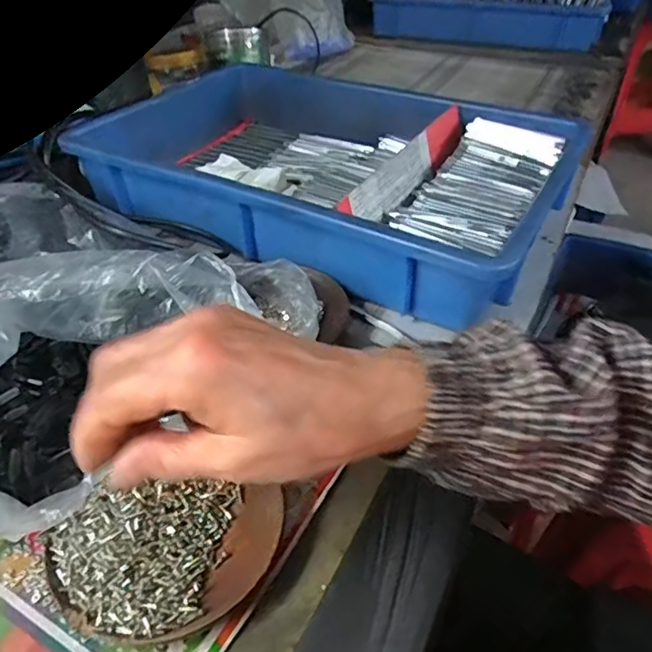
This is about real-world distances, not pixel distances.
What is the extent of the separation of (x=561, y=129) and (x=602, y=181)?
1.652 metres

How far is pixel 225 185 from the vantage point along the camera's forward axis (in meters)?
0.437

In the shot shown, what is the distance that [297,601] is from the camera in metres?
0.264

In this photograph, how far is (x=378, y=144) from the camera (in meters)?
0.639

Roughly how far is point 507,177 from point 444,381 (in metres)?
0.348

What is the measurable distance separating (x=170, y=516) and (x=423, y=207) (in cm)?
32.7

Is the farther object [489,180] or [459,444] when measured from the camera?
[489,180]

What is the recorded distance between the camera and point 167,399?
0.632 ft

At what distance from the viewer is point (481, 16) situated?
1.067m

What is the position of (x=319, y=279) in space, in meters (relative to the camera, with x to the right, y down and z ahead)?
(-0.005, -0.037, 0.441)

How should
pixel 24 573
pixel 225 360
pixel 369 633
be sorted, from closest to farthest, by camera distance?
pixel 225 360 < pixel 369 633 < pixel 24 573

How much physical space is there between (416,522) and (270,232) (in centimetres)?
26.2

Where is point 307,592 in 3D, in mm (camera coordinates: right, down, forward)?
(-9, 130, 268)

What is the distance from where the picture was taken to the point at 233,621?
25.3 cm

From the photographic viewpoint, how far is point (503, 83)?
2.963ft

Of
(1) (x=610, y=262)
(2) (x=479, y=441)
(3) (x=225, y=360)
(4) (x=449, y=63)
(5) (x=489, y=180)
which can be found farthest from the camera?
(4) (x=449, y=63)

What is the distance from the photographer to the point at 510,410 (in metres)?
0.219

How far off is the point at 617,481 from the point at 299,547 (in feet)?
0.518

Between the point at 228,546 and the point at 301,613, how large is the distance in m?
0.048

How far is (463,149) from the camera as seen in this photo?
0.537m

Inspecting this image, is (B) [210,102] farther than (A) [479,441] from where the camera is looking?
Yes

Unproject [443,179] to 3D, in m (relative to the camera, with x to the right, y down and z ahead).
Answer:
(0.110, -0.138, 0.516)

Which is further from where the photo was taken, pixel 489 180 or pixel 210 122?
pixel 210 122
